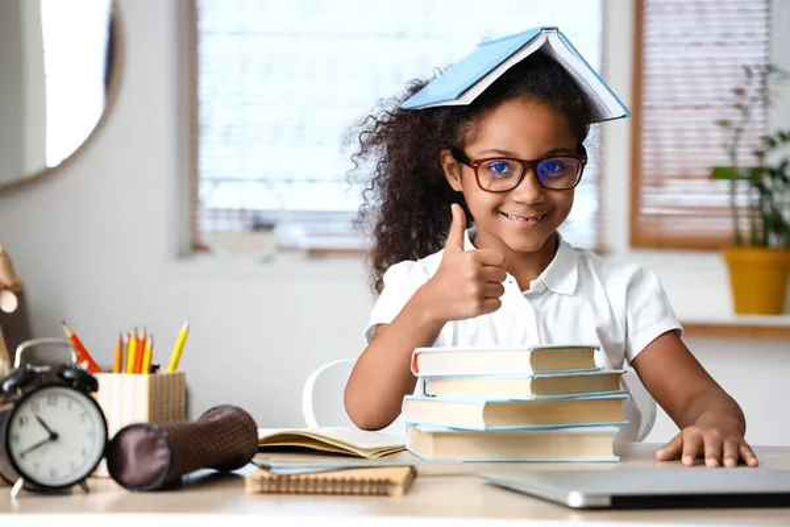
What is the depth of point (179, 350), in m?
2.01
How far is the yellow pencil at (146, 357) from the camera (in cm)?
186.4
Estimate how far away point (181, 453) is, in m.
1.64
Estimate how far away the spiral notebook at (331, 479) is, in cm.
163.8
